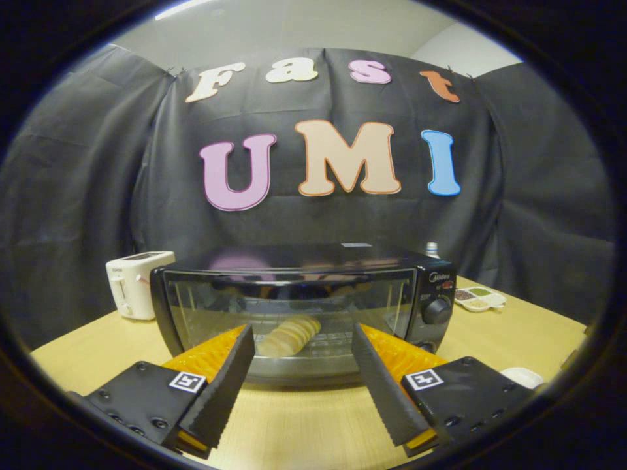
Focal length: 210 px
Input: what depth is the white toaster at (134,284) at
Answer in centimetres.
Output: 32.2cm, roughly.
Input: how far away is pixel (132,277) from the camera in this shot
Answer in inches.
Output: I'd say 12.6in.
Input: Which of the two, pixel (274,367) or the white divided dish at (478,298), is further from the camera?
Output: The white divided dish at (478,298), I'd say.
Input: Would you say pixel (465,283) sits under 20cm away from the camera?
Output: No
